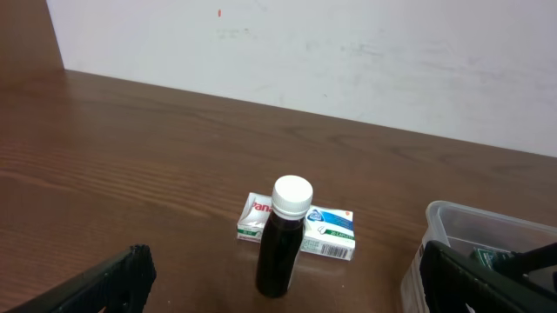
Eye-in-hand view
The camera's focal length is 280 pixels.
Q1. For the container at pixel 466,227 to reach the location of the Panadol box at pixel 329,239, what distances along the camera's left/right, up/down and forward/back are needed? In inches, please.
A1. left 4.5 inches / down 0.8 inches / forward 1.4 inches

Q2. Which way across the photo must the white cap at pixel 292,191 be dragged so that it reaches the container at pixel 466,227? Answer right or left.
A2. right

Q3. Image-space vertical direction of the white cap at pixel 292,191 relative to the Panadol box at pixel 329,239: up or down?
A3. up

